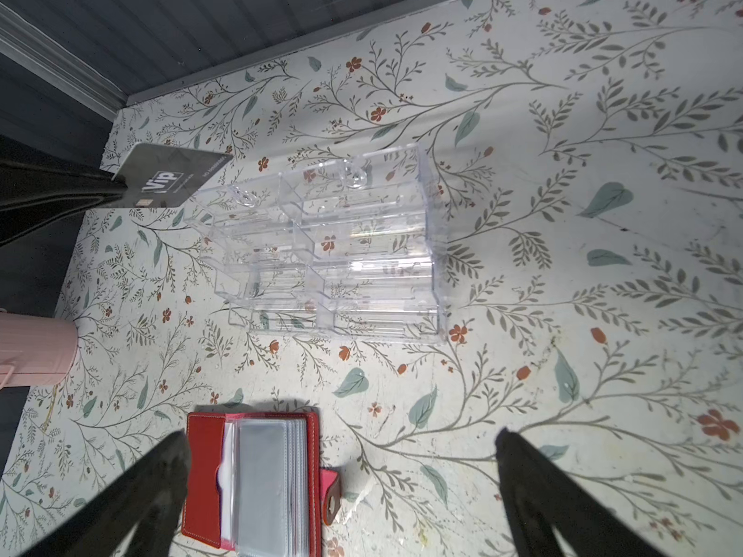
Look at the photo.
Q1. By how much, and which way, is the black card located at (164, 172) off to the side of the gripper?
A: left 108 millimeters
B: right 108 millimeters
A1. A

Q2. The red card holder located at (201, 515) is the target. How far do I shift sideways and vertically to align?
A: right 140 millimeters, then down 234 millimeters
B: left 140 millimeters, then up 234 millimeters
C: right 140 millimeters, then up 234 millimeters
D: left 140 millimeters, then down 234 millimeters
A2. D

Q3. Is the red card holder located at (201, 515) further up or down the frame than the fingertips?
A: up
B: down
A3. B

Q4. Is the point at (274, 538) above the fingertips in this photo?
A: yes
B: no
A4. B

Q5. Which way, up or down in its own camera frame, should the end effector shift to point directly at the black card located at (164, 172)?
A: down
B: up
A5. B

